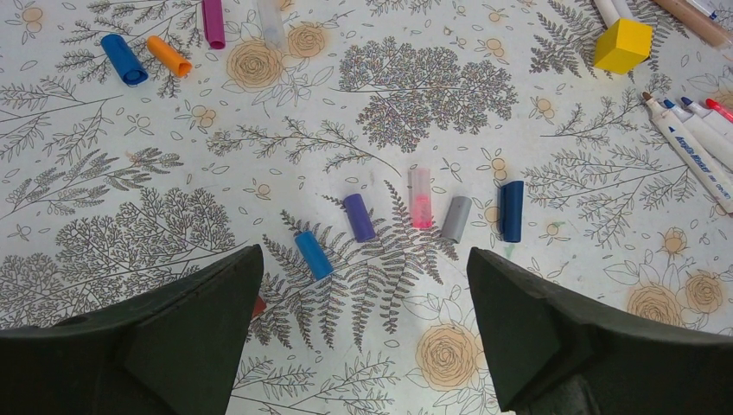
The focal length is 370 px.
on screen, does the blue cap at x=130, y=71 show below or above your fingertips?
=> above
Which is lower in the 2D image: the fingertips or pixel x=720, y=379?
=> pixel x=720, y=379
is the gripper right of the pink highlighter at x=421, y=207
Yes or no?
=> no
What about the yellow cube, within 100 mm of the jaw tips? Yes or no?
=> no
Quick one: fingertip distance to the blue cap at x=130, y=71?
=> approximately 214 mm
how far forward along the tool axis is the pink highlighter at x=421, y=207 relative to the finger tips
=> approximately 76 mm
